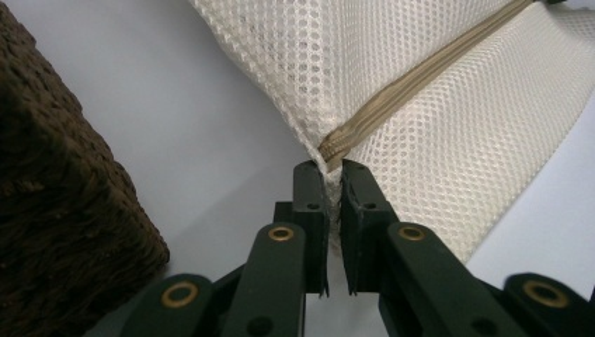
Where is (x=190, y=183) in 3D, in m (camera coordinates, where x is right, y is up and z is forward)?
(-0.047, -0.006, 0.134)

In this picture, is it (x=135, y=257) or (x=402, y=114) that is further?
(x=402, y=114)

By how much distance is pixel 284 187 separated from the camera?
0.138 metres

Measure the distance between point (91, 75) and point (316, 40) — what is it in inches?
5.17

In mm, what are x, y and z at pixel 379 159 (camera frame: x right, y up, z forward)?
(34, 4, 128)

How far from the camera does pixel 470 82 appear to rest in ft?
0.551

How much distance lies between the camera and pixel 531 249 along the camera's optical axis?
0.444ft

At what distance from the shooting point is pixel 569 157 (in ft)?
0.549

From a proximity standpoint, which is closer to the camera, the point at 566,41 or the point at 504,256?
the point at 504,256

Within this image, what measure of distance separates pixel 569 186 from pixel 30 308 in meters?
0.224

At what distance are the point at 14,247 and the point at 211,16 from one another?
0.095 meters

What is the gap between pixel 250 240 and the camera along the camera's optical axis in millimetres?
123

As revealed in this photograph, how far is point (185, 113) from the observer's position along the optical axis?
0.153m

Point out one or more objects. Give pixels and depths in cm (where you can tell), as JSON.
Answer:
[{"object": "tan zip band", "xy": [393, 98]}, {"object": "bag", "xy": [423, 106], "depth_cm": 15.0}]

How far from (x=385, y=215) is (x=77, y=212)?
0.071 metres

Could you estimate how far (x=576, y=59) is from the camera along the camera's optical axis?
205mm

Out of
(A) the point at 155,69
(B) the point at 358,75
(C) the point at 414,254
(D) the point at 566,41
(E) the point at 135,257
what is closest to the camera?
(C) the point at 414,254

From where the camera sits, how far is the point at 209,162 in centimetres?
14.1
